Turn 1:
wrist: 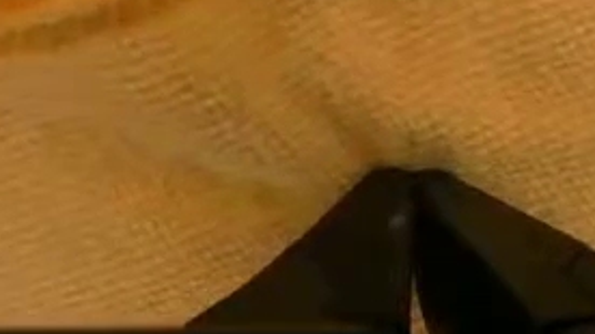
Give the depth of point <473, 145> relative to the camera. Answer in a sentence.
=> I'd estimate 9.8 centimetres.
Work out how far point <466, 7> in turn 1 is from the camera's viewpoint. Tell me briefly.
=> Somewhere near 9.2 centimetres.
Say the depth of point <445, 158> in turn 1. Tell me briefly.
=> 9.9 centimetres.
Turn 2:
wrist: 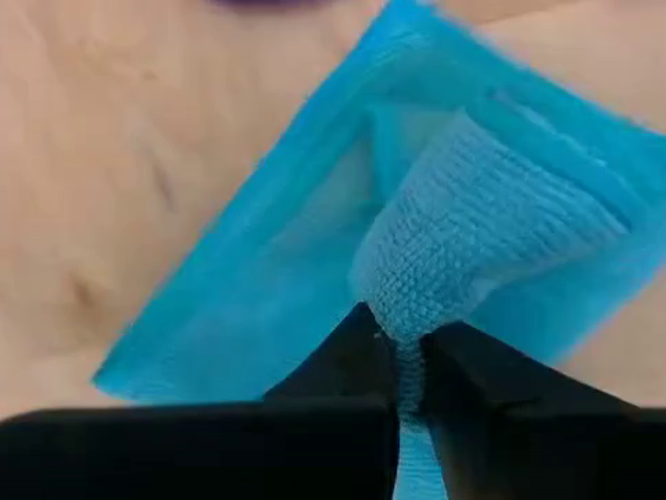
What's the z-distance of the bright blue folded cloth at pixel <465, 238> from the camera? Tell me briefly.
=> Around 9.9 centimetres.
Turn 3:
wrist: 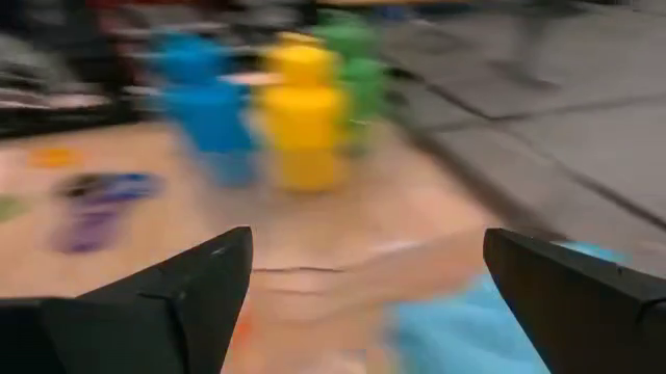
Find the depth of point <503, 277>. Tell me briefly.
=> 9.6 centimetres.
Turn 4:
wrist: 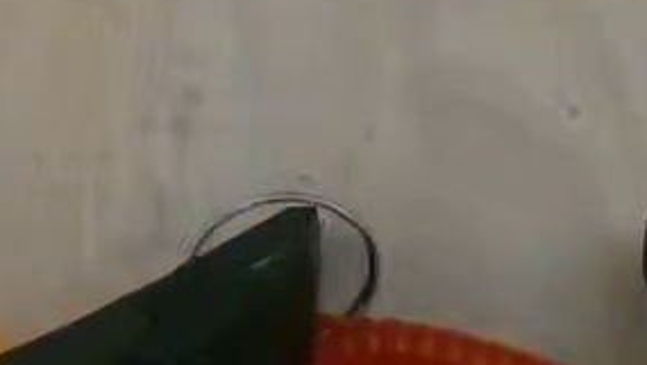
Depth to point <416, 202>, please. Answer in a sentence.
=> Point <416, 202> sits about 11.7 centimetres away.
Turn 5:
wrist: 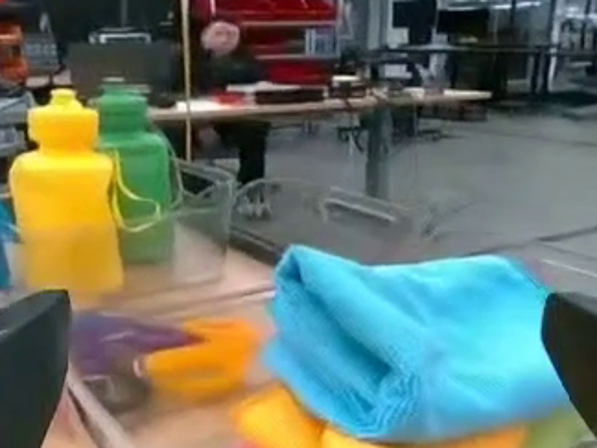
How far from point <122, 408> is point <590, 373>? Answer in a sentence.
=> The distance is about 29.8 centimetres.
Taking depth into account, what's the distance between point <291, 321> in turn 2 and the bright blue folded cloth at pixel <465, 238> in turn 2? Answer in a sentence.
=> They're about 5.9 centimetres apart.
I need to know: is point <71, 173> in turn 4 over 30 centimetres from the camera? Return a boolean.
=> False
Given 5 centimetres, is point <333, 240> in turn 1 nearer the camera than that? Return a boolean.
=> False
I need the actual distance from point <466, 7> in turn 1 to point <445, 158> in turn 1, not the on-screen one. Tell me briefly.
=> Around 2.1 centimetres.
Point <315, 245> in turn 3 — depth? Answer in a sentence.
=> That's 34.3 centimetres.
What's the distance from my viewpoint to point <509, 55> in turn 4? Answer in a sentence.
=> I'd say 12.5 centimetres.
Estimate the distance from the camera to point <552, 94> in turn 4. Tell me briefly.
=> 12.2 centimetres.
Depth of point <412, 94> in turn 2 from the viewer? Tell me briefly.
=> 11.8 centimetres.
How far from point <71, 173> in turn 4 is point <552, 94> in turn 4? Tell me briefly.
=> Around 7.9 centimetres, point to point.
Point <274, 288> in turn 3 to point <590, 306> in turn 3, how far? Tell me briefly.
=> Roughly 26.3 centimetres.
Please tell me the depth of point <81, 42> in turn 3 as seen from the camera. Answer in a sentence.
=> I'd estimate 47.9 centimetres.
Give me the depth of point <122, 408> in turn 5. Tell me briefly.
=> Depth: 33.4 centimetres.
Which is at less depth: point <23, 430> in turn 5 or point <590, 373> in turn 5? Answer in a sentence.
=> The closer one is point <23, 430> in turn 5.
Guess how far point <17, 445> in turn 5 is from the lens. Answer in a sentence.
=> It's about 6.2 centimetres away.
